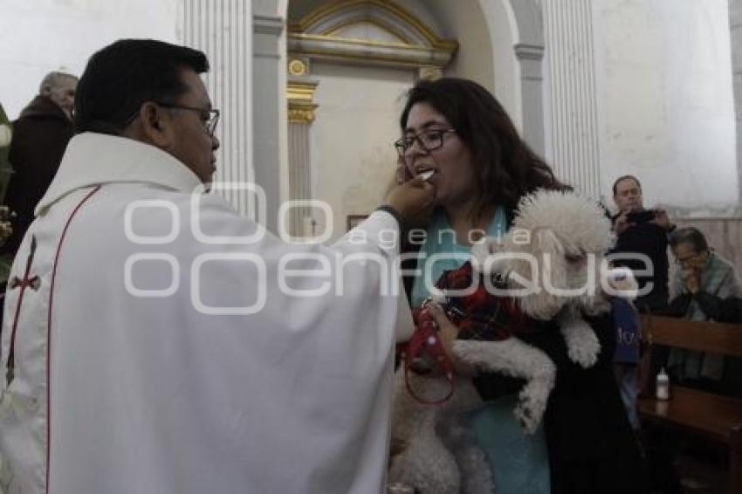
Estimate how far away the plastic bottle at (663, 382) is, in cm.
400.4
